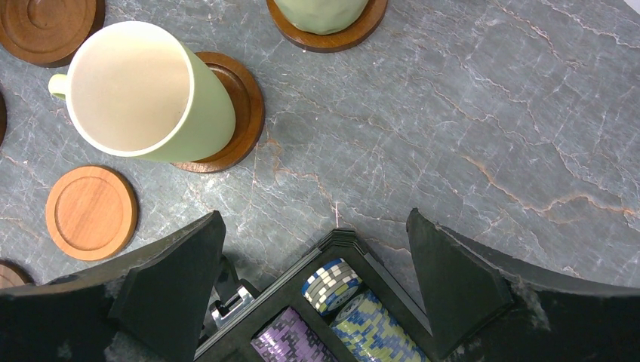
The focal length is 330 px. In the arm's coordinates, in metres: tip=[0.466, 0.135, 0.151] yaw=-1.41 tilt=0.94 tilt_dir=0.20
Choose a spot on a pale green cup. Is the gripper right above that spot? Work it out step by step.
Pale green cup: at (143, 90)
Spot straight below the gripper: (327, 209)
Offset right in the image ≈ -0.134 m
Offset up in the image ≈ 0.091 m
Image right, in the arm's axes = (cos(yaw), sin(yaw)) = (cos(-1.41), sin(-1.41)) = (0.160, -0.987)
Image up, in the arm's axes = (-sin(yaw), cos(yaw)) = (0.987, 0.160)
Move = offset right × image right + offset up × image up = -0.134 × (0.160, -0.987) + 0.091 × (0.987, 0.160) = (0.068, 0.147) m
Target = tip + move = (0.466, 0.135) + (0.068, 0.147) = (0.534, 0.282) m
Length of the move = √(0.068² + 0.147²) = 0.162 m
Lined up (within 0.02 m)? 0.162 ≥ 0.02, so no
